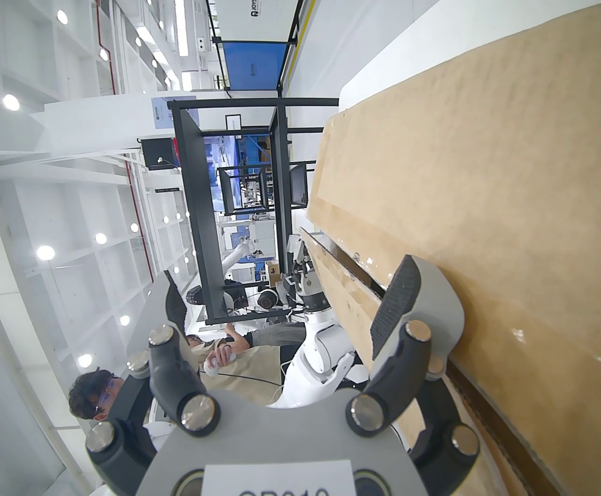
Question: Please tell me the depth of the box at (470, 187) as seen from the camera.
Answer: 8.8cm

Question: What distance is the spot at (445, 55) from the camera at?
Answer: 26.9cm

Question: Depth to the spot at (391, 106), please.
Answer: 13.4cm

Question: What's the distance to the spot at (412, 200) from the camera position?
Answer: 11.8cm

